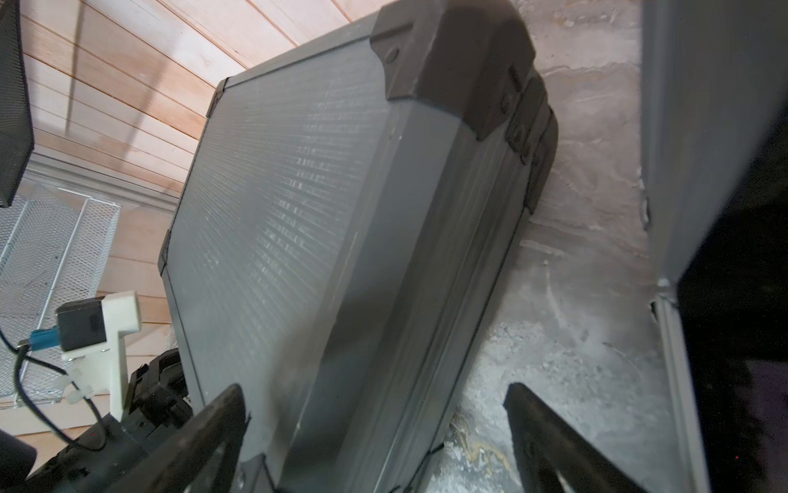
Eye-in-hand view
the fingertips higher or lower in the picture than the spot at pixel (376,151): lower
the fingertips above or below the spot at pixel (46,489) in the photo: above
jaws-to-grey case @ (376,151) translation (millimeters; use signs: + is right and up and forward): (-2, 73, 29)
